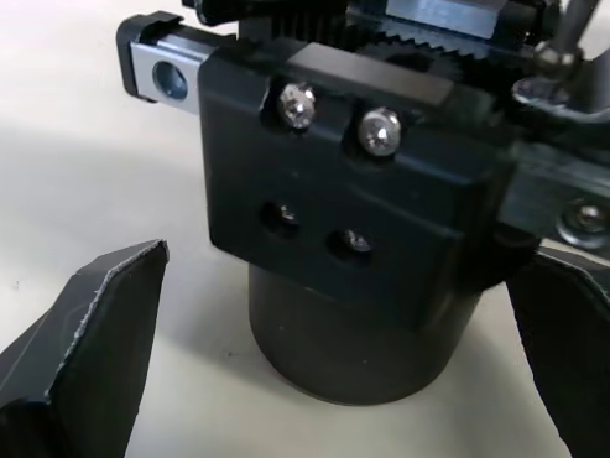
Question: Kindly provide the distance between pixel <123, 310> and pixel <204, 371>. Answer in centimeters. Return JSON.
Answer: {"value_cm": 3.2}

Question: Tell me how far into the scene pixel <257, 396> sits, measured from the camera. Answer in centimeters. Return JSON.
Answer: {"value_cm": 9.6}

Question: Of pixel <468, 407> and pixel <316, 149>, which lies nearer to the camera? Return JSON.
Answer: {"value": "pixel <316, 149>"}

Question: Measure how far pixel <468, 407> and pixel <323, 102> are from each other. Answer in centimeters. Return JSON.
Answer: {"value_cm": 6.9}

